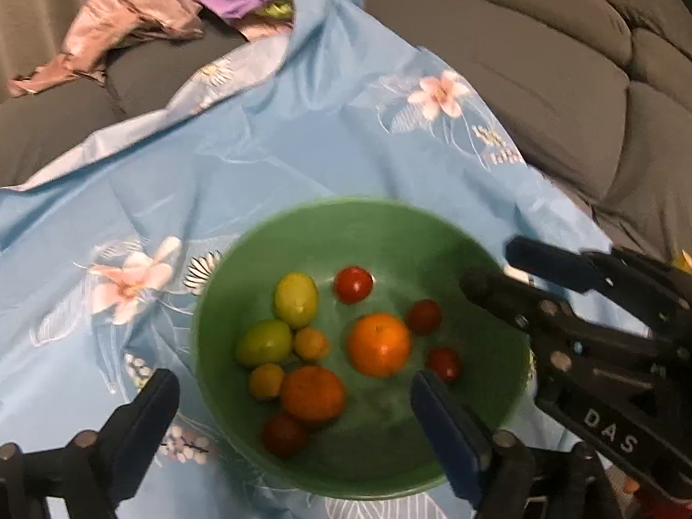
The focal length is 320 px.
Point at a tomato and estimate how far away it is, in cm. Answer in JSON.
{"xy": [353, 283], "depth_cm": 25.4}
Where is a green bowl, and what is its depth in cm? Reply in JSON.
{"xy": [374, 454], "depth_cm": 18.6}
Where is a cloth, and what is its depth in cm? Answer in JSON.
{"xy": [275, 103], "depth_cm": 47.9}
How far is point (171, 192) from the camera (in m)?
0.367
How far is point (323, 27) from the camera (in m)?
0.455
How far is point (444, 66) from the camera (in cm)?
43.7
